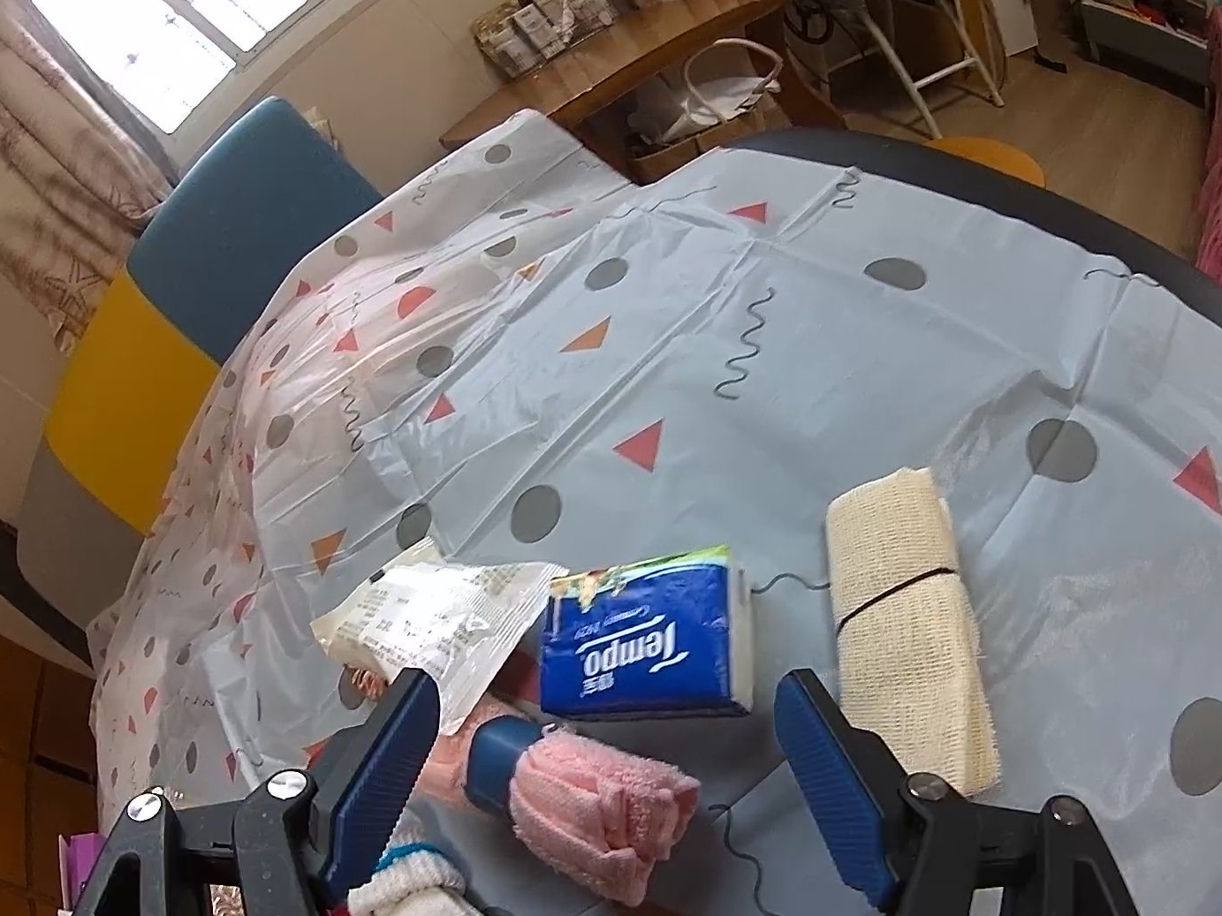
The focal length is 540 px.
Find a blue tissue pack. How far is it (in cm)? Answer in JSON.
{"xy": [645, 633], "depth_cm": 17.4}
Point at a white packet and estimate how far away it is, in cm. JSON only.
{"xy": [442, 624], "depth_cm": 19.5}
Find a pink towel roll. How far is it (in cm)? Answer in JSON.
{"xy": [601, 810], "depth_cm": 14.1}
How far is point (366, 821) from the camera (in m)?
0.075
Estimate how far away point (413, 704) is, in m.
0.101
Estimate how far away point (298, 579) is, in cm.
32.4
